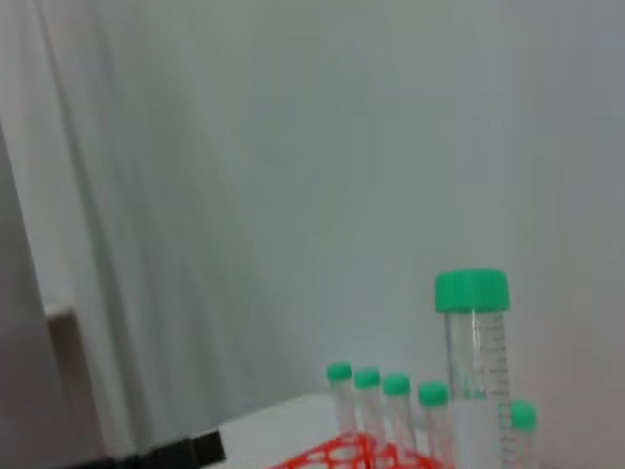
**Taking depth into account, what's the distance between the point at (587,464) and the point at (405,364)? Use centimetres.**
Just about 19.3 centimeters.

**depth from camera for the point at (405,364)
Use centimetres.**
63.7 centimeters, roughly.

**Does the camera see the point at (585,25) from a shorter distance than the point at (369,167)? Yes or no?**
yes

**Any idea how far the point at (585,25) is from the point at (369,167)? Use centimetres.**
24.7 centimeters or so.

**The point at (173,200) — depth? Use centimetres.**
101.1 centimeters or so.

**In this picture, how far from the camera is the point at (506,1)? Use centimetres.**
Approximately 47.4 centimeters.

